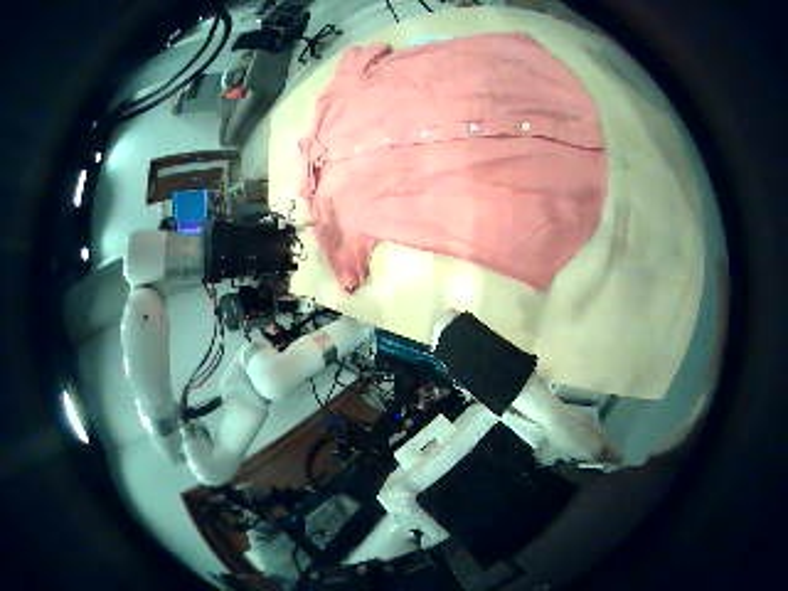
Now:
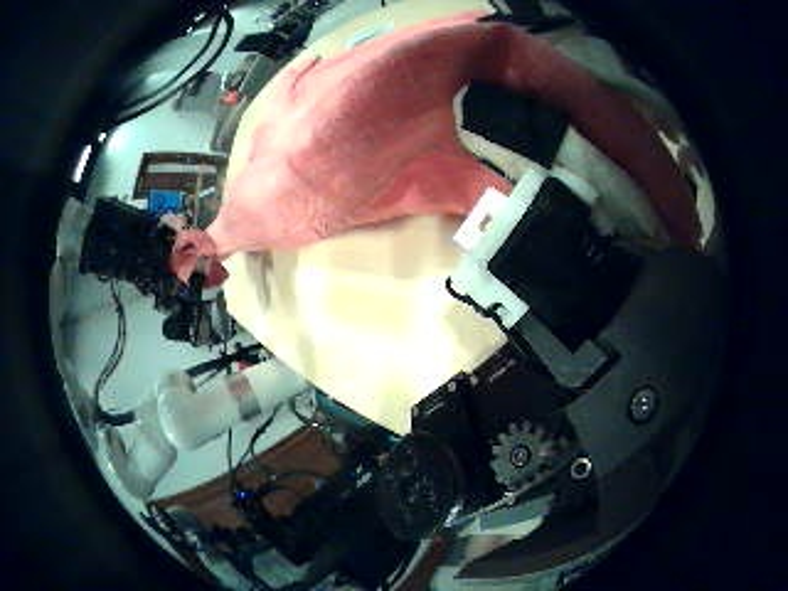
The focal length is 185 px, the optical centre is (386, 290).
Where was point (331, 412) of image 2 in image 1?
[389, 356]
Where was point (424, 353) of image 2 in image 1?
[466, 290]
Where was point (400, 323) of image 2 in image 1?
[451, 274]
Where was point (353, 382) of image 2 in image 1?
[418, 318]
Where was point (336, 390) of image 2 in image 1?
[403, 327]
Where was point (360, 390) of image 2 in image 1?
[423, 322]
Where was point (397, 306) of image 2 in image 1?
[450, 264]
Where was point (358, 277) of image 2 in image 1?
[424, 248]
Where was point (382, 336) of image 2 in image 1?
[440, 283]
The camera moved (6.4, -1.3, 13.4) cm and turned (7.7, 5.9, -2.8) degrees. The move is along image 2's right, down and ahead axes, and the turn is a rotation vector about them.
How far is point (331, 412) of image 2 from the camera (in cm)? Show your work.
In image 1: (389, 356)
Lens distortion: too large to triangulate
Depth by eye ≈ 34.9 cm
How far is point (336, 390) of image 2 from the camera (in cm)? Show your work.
In image 1: (403, 327)
Lens distortion: too large to triangulate
Depth by eye ≈ 24.3 cm
